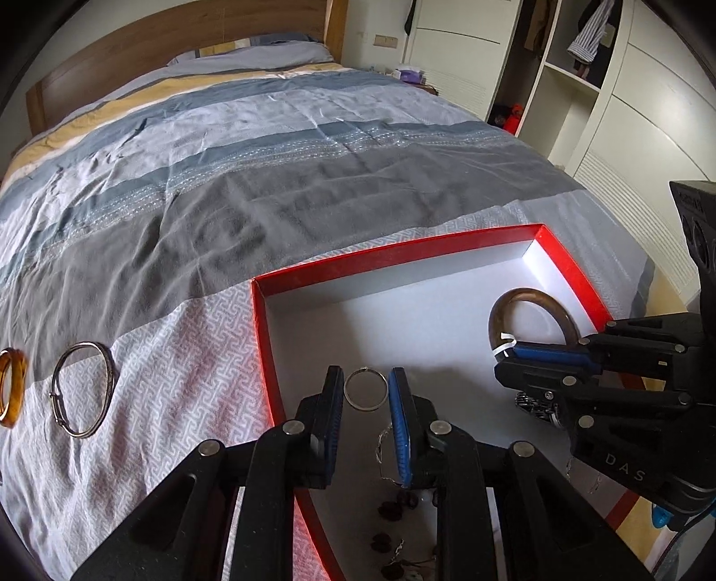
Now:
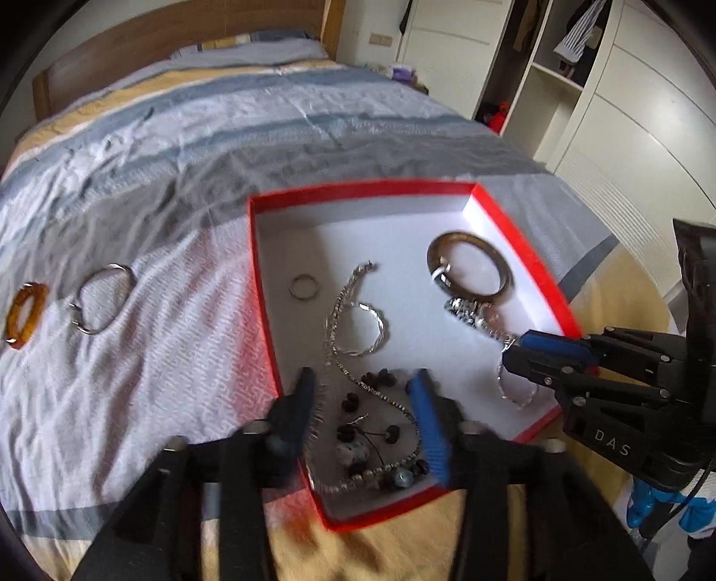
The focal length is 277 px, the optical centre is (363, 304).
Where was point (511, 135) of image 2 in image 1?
[526, 138]
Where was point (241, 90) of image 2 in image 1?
[241, 97]
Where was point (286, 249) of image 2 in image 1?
[311, 336]
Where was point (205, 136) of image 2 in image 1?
[198, 153]
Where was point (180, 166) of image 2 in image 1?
[167, 195]
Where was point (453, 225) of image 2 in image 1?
[516, 279]
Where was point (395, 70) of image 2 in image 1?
[402, 73]
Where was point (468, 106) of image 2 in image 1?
[481, 109]
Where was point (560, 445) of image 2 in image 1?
on the gripper
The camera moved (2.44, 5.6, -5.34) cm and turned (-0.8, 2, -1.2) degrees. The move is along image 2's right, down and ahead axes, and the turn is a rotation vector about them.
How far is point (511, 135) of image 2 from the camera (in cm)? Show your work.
Same point in image 1: (526, 138)
Lens distortion: too large to triangulate
Depth ~ 113.4 cm
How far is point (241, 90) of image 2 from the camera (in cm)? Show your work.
Same point in image 1: (241, 97)
Lens distortion: too large to triangulate
Depth ~ 49.9 cm
